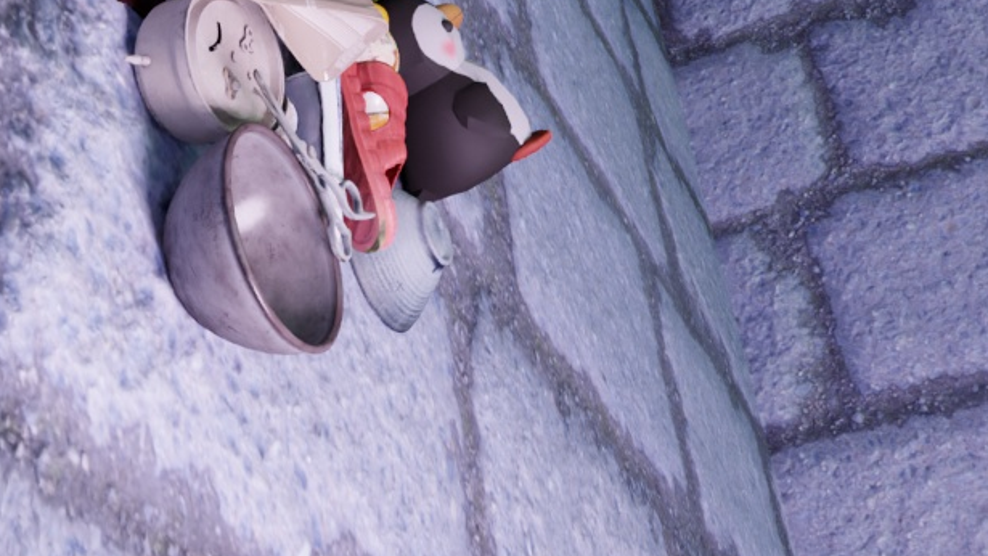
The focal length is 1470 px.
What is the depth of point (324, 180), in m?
0.939
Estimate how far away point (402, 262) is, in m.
1.173
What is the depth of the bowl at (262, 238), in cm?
89.8
